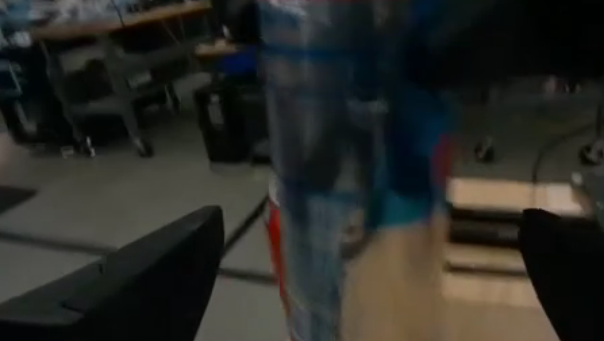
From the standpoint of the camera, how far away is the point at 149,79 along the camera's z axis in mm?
3530

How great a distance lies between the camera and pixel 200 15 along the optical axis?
3827 millimetres

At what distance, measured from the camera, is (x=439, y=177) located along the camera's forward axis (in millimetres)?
109

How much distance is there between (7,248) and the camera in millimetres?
2483

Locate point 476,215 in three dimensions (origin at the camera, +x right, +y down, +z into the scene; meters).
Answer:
(0.254, 0.066, 0.621)

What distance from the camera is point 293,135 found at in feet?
0.357

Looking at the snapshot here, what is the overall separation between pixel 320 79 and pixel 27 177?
3802 mm

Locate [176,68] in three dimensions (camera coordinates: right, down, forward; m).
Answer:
(-1.028, -0.843, 3.660)

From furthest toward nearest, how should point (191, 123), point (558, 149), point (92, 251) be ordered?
1. point (191, 123)
2. point (558, 149)
3. point (92, 251)

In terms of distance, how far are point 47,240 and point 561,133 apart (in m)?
3.147

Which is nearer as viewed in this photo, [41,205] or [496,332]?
[496,332]

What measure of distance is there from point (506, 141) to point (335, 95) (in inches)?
116.39

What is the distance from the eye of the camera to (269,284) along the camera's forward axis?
1.917 m

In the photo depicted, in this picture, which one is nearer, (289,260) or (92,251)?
(289,260)

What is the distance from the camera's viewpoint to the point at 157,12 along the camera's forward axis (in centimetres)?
334.3

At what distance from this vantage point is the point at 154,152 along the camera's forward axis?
11.366 feet

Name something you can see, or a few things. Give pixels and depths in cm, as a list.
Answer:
- can (354, 150): 10.2 cm

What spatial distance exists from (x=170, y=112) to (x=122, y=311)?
164.83 inches
